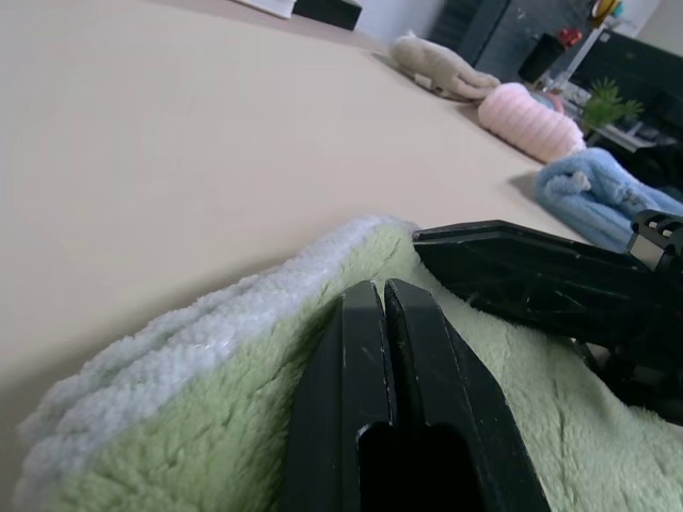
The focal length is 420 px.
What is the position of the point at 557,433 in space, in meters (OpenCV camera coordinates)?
(0.057, 0.046, 0.110)

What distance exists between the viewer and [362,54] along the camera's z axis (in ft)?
1.893

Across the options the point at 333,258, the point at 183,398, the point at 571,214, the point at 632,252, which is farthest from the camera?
the point at 571,214

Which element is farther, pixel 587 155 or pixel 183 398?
pixel 587 155

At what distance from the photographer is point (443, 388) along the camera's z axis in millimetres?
62

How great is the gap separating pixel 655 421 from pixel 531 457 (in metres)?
0.068

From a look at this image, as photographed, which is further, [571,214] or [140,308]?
[571,214]

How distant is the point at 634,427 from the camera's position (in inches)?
5.05

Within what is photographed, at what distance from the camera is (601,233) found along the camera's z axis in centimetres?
33.9

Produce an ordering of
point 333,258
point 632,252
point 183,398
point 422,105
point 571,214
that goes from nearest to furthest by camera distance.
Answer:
point 183,398
point 333,258
point 632,252
point 571,214
point 422,105

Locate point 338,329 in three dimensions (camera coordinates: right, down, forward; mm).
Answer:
(0, 12, 71)

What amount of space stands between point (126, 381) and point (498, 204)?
0.304m

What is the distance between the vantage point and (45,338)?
3.73 inches

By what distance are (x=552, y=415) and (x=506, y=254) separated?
1.87 inches

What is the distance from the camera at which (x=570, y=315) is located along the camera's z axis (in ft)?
0.426

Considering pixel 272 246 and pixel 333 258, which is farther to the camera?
pixel 272 246

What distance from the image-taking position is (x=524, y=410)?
113 millimetres

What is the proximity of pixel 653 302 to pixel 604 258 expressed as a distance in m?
0.020

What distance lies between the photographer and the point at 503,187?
1.175ft

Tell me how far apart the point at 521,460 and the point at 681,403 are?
113 mm

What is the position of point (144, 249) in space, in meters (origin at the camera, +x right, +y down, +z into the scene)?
(-0.061, -0.003, 0.130)

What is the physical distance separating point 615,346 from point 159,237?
150 mm

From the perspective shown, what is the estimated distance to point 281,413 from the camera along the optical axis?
0.227 ft
